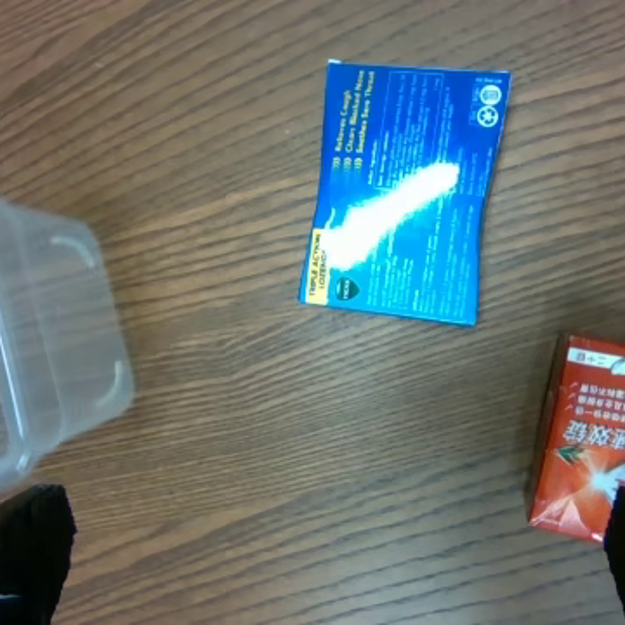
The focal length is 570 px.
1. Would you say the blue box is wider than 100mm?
Nope
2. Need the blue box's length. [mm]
109
